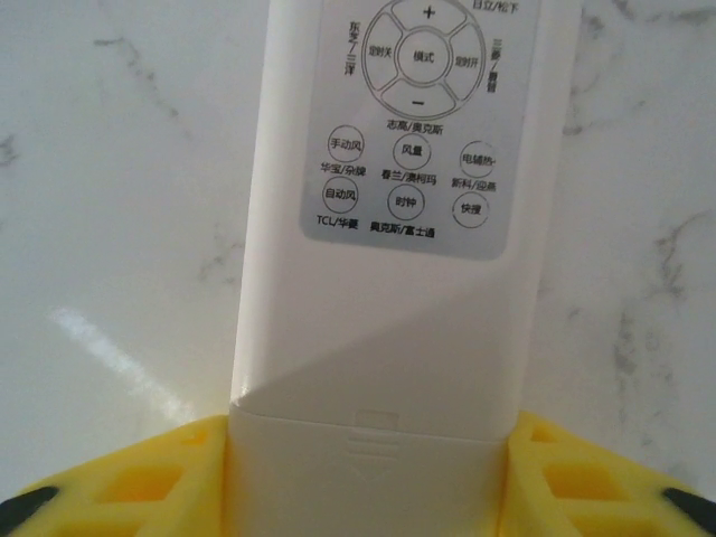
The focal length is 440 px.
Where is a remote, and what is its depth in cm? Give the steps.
Pixel: (403, 257)
Endpoints: (245, 251), (538, 280)
Size in the image = √((538 − 245)² + (280 − 251)²) = 294 px
True size ≈ 5.4 cm
Depth = focal length × true size / size in the image = 440 × 5.4 / 294 = 8.1 cm
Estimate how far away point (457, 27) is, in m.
0.07
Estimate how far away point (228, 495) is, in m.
0.07
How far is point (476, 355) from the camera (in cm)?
7.8
